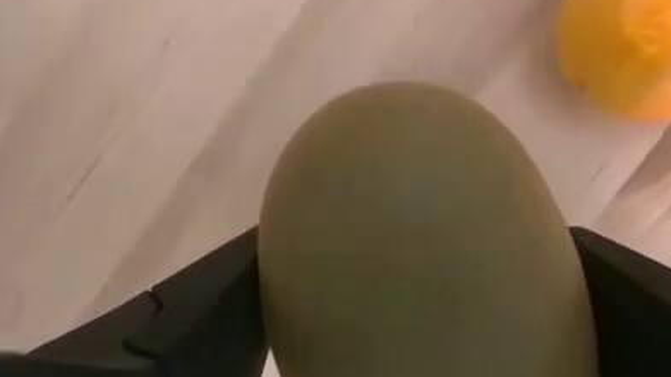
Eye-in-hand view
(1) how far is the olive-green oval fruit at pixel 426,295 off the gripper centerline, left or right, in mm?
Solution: 3 millimeters to the left
